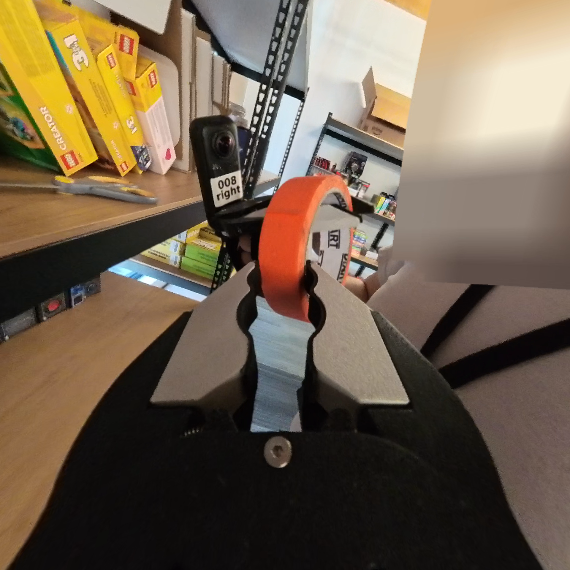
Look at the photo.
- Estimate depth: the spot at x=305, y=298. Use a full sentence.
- The z-distance from the camera to the spot at x=305, y=298 is 13.5 cm.
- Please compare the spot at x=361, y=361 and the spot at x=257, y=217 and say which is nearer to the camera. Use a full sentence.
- Looking at the spot at x=361, y=361 and the spot at x=257, y=217, the camera sits closer to the spot at x=361, y=361.
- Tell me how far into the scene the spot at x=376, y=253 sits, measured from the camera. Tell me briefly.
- The depth at the spot at x=376, y=253 is 299.1 cm.
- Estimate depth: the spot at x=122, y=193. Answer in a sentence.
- The distance between the camera and the spot at x=122, y=193 comes out to 31.8 cm.
